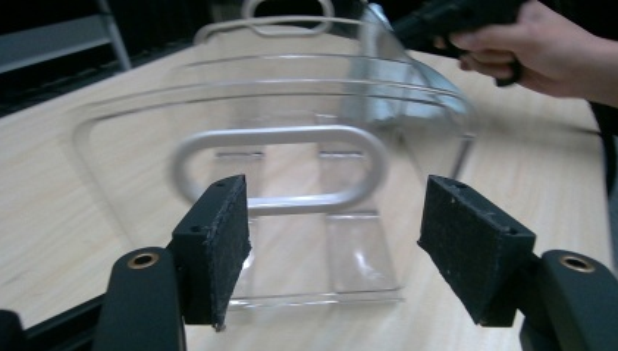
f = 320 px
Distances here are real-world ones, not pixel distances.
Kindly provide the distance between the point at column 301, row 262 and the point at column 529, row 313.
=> From the point at column 301, row 262 to the point at column 529, row 313 it is 0.173 meters.
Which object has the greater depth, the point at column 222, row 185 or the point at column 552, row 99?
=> Of the two, the point at column 222, row 185 and the point at column 552, row 99, the farther is the point at column 552, row 99.
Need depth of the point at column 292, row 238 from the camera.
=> The camera is separated from the point at column 292, row 238 by 0.244 meters.
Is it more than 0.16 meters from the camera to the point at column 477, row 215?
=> no
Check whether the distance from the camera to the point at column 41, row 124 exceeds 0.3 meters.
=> yes
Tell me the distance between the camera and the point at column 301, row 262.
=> The depth at the point at column 301, row 262 is 0.228 meters.
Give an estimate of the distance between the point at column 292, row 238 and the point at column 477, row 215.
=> Measured point to point, the point at column 292, row 238 and the point at column 477, row 215 are 0.180 meters apart.
